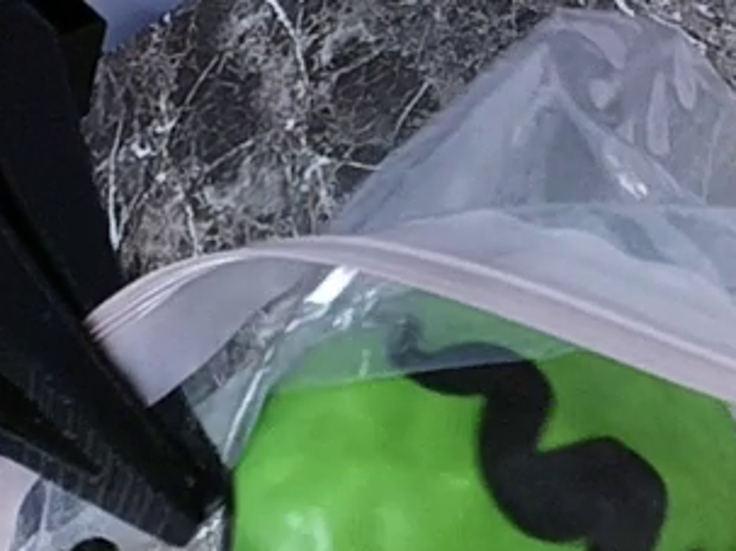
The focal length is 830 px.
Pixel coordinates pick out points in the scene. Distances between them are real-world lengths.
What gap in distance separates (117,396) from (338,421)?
0.032m

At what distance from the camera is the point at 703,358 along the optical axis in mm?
96

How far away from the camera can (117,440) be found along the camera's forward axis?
0.107 meters

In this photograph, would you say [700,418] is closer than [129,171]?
Yes

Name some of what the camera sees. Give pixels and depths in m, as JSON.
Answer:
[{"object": "strip", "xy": [654, 309], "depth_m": 0.099}]

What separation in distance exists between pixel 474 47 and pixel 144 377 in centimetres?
39.4

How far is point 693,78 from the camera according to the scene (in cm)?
38.2

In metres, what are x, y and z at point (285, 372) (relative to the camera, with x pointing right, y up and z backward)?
(-0.010, -0.012, -0.103)

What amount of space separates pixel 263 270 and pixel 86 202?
0.033 m

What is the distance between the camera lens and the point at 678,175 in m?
0.365

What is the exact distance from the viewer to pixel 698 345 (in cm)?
9.7

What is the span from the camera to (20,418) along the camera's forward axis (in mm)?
124

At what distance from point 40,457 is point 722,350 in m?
0.100

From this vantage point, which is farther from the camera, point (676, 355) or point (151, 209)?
point (151, 209)

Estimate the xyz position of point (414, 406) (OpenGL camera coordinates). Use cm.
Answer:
(0.5, -1.5, -9.4)

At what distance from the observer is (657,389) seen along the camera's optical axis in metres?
0.095

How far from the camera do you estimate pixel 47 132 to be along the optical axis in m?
0.114

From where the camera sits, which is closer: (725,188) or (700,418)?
(700,418)
